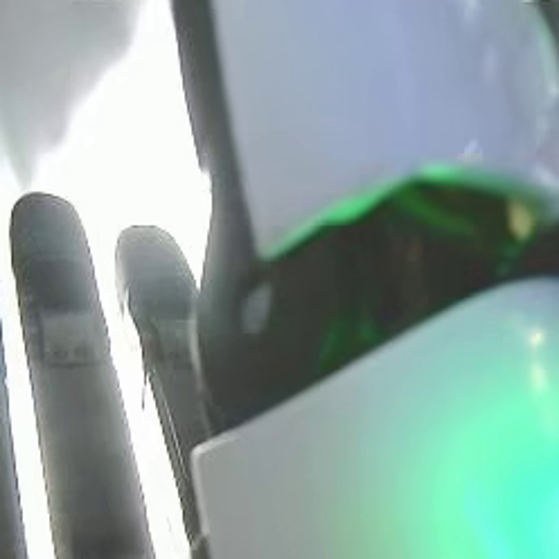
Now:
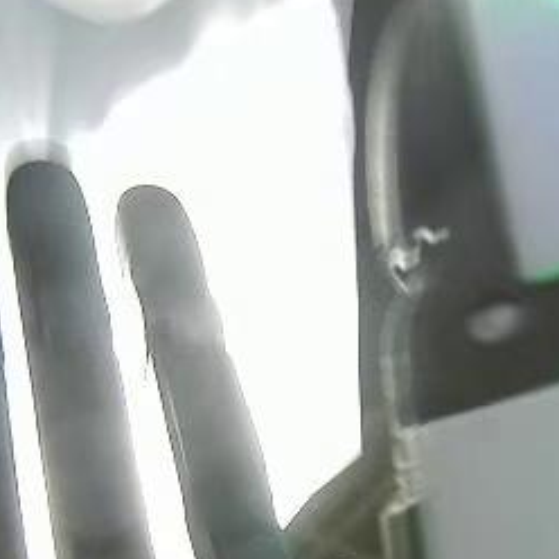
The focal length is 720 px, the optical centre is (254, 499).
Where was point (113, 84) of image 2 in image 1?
[60, 85]
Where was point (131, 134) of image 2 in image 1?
[94, 126]
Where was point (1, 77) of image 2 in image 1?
out of view
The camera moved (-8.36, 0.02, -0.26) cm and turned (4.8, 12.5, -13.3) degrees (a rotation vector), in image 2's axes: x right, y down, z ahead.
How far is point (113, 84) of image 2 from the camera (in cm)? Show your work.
In image 1: (60, 85)
Lens distortion: too large to triangulate
Estimated depth ≈ 51.6 cm
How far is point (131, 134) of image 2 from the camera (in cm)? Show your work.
In image 1: (94, 126)
Lens distortion: too large to triangulate
Estimated depth ≈ 54.6 cm
